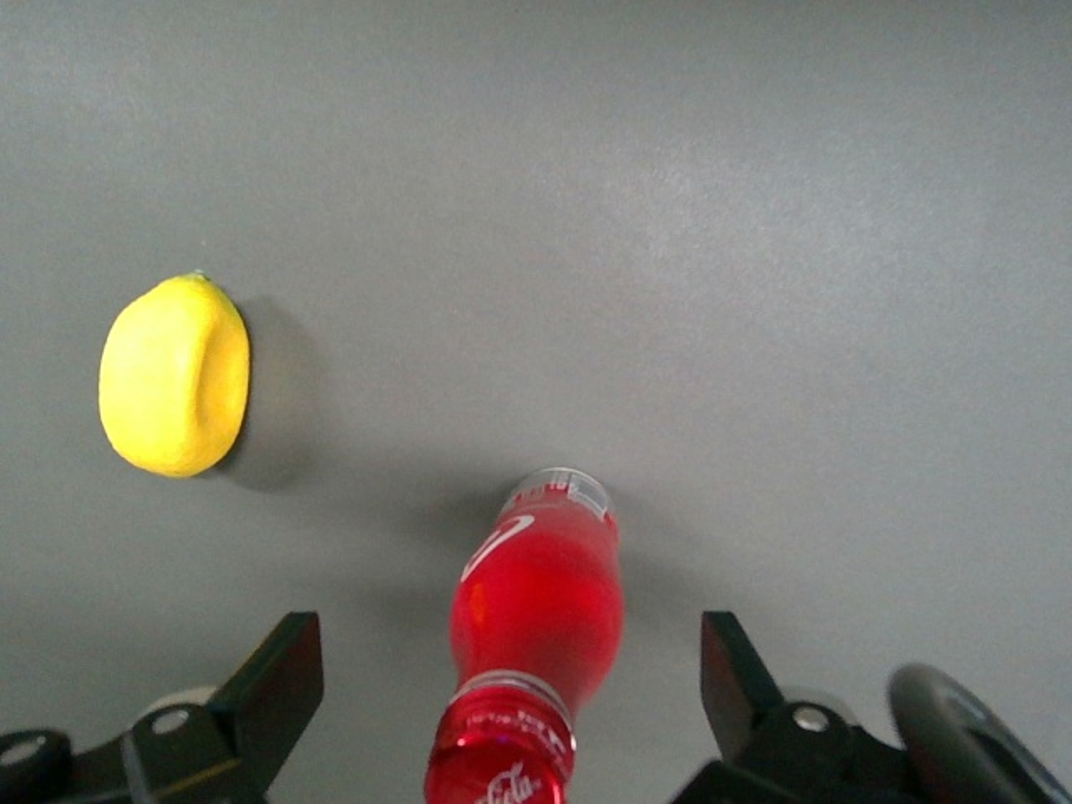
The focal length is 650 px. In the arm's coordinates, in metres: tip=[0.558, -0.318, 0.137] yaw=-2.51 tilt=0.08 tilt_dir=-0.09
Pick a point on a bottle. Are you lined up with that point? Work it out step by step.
Bottle: pixel (538, 610)
Where the gripper would land: (503, 624)
Offset right in the picture ≈ 0.008 m
Offset up in the picture ≈ 0.002 m
Picture right, in the arm's axes = (cos(yaw), sin(yaw)) = (cos(-2.51), sin(-2.51)) = (-0.807, -0.590)
Picture up, in the arm's axes = (-sin(yaw), cos(yaw)) = (0.590, -0.807)
Move = offset right × picture right + offset up × picture up = 0.008 × (-0.807, -0.590) + 0.002 × (0.590, -0.807) = (-0.005, -0.006) m
Goal = tip + move = (0.558, -0.318) + (-0.005, -0.006) = (0.553, -0.324) m
Distance to move = √((-0.005)² + (-0.006)²) = 0.008 m
Lined up (within 0.02 m)? 0.008 < 0.02, so yes
